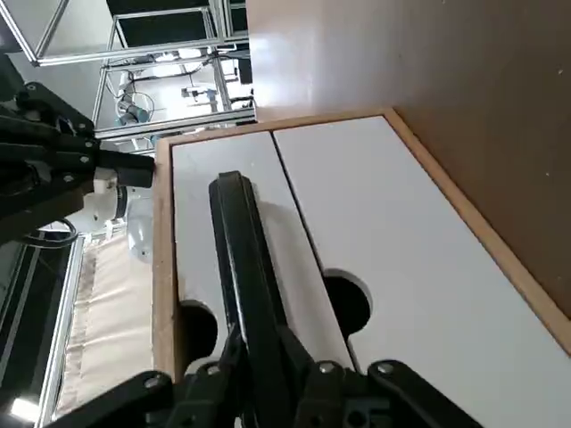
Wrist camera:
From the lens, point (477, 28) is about eight inches away.
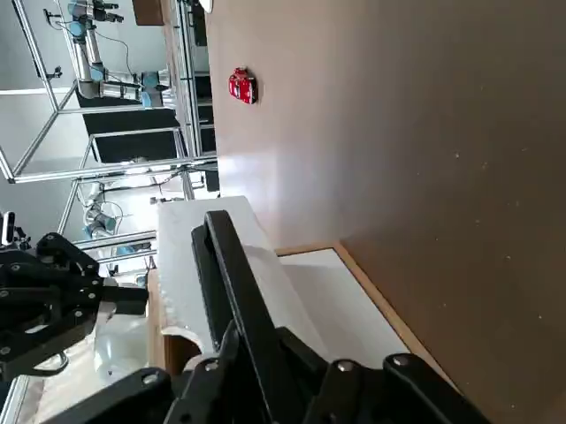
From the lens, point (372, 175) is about twelve inches away.
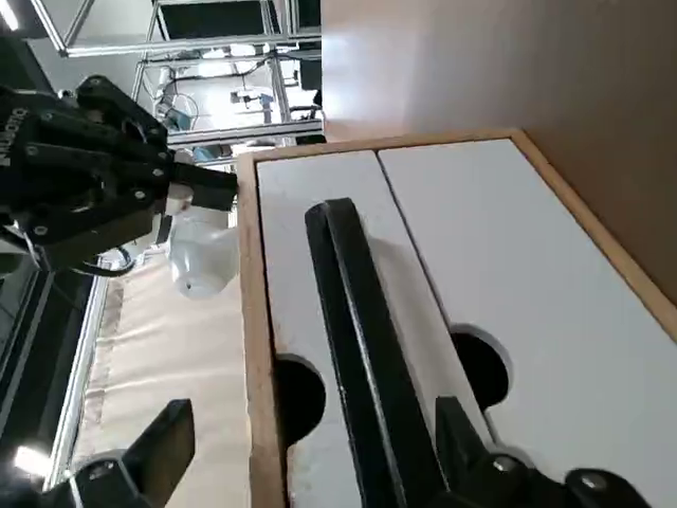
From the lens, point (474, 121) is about fifteen inches away.
